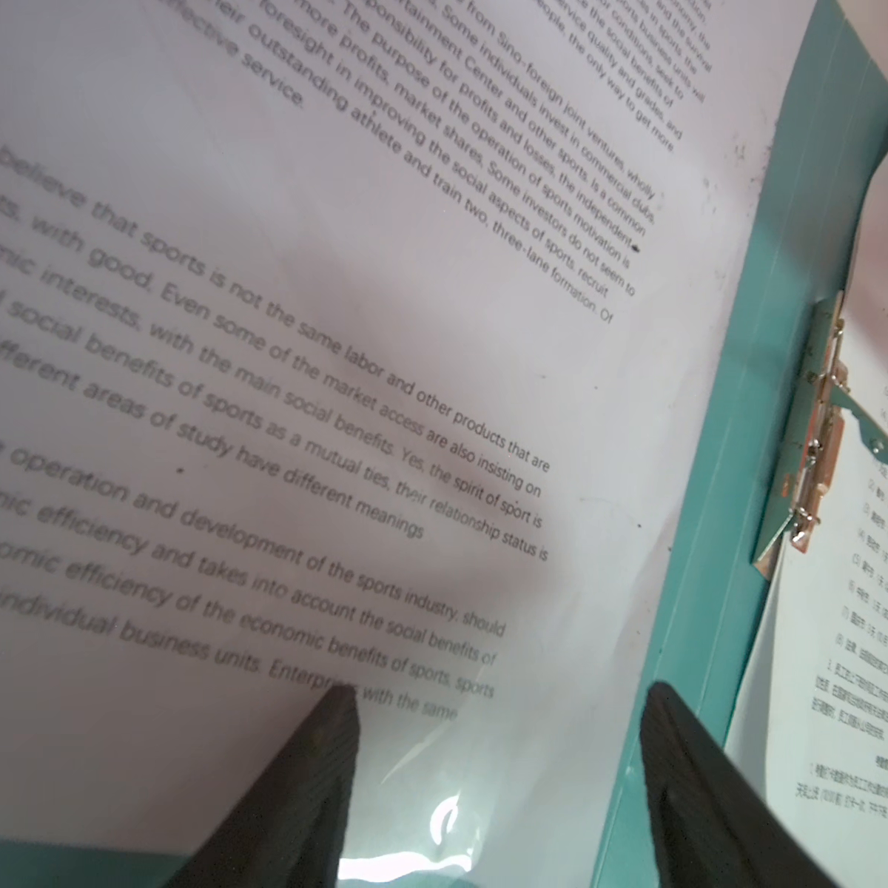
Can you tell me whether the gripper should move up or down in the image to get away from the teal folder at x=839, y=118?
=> down
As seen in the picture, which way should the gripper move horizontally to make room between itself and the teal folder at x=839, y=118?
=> left
